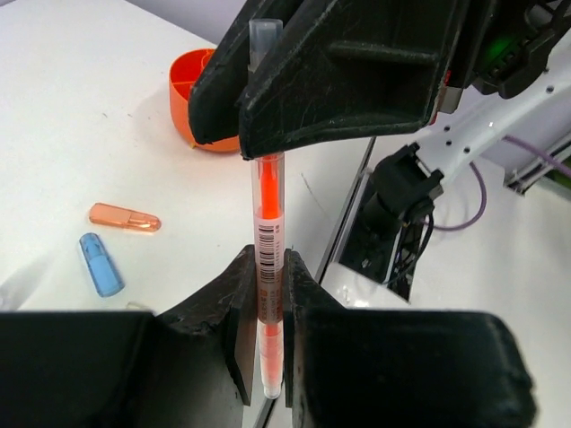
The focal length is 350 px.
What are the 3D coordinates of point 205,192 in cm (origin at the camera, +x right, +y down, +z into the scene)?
(-11.7, -3.1, 51.5)

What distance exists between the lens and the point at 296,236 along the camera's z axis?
516 millimetres

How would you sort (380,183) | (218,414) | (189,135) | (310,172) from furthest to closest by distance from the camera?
1. (310,172)
2. (189,135)
3. (380,183)
4. (218,414)

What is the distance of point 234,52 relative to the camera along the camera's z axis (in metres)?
0.095

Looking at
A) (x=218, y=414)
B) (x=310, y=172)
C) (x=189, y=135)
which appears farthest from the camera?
(x=310, y=172)

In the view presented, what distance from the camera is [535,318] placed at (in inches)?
21.58

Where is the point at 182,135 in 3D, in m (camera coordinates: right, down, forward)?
(-0.164, -0.125, 0.562)

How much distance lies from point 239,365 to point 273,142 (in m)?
0.058

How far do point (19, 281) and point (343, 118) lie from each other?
43.2 cm

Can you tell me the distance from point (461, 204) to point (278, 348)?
0.608 m

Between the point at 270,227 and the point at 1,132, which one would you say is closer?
the point at 270,227

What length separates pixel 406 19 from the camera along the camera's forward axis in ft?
0.366

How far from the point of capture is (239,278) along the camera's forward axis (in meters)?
0.105

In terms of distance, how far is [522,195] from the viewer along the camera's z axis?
712 mm

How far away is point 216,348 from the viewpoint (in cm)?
6.3

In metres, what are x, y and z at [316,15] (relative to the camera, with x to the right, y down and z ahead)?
(0.008, -0.049, 0.087)

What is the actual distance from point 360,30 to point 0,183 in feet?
1.690

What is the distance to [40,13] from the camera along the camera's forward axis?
0.631m

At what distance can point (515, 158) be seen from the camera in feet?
2.295

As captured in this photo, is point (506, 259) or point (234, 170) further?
point (506, 259)

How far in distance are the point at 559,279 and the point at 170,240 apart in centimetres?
65.2

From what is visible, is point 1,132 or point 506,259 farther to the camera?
point 506,259

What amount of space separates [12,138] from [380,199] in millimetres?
516
